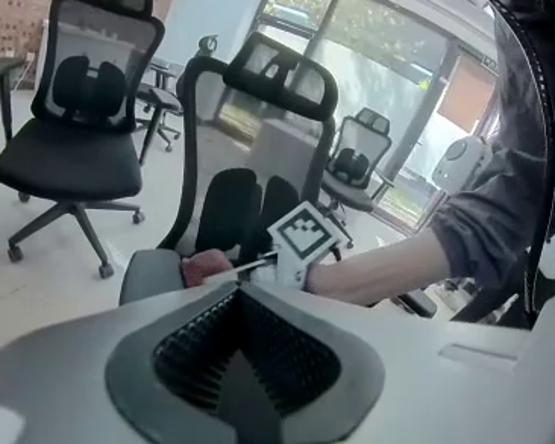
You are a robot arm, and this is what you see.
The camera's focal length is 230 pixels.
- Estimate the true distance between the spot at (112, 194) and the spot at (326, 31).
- about 125.9 inches
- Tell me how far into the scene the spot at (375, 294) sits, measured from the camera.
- about 11.5 inches
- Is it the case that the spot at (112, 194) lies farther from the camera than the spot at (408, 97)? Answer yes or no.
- no
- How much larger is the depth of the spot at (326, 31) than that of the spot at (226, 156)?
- about 70.9 inches
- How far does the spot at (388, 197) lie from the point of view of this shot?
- about 120.3 inches
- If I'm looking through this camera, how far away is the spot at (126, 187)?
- about 25.4 inches
